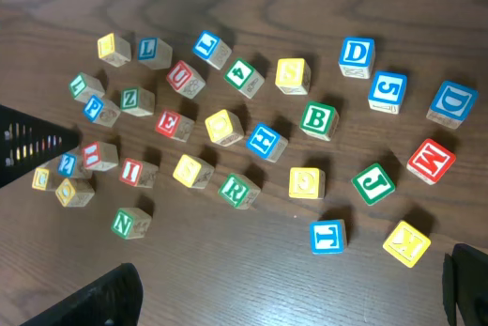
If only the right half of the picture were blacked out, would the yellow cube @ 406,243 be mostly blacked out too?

yes

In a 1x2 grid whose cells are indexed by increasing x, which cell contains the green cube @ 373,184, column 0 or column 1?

column 1

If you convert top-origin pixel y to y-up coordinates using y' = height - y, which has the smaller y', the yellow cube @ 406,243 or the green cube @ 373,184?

the yellow cube

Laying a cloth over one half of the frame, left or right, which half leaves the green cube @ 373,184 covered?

right

